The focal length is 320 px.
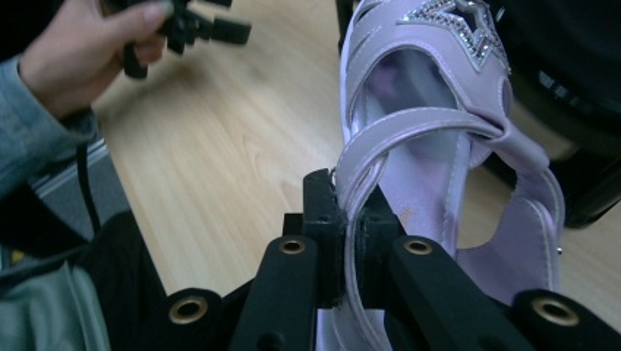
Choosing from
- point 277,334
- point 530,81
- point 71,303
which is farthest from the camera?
point 71,303

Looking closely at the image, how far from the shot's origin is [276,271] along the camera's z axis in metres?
0.07

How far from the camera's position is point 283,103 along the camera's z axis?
32.6 centimetres

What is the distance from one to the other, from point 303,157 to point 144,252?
0.22 metres

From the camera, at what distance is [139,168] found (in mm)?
322

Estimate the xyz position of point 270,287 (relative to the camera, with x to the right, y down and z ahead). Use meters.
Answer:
(-0.007, 0.021, 0.061)

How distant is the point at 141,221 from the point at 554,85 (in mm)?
315

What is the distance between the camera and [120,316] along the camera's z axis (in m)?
0.32

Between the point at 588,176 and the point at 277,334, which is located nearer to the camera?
the point at 277,334

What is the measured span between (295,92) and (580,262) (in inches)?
10.57

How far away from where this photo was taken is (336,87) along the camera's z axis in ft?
1.06

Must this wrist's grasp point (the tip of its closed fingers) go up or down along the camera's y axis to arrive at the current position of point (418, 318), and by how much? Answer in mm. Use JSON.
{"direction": "down", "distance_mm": 18}

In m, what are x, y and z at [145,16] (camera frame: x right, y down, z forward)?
(-0.142, -0.139, 0.274)

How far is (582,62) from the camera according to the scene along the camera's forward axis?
0.15 m

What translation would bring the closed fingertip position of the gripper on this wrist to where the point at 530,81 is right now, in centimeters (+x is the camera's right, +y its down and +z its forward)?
(10.0, -5.5, 4.2)

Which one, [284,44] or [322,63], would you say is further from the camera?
[284,44]

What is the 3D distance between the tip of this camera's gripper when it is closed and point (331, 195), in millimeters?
14

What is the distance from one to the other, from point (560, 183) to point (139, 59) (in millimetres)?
372

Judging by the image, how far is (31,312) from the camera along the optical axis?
29.7 centimetres

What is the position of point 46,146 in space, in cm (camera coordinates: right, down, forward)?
(-24.6, -2.7, 29.5)

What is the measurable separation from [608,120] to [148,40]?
1.111 ft

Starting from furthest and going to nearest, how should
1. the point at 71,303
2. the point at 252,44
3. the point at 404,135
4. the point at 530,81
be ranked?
the point at 252,44 → the point at 71,303 → the point at 530,81 → the point at 404,135

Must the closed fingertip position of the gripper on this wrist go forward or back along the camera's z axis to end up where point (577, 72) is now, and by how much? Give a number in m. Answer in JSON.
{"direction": "forward", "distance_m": 0.035}

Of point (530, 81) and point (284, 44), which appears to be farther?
point (284, 44)

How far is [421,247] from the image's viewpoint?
0.07 m

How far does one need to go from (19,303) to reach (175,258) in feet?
0.58

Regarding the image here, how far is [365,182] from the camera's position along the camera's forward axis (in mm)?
92
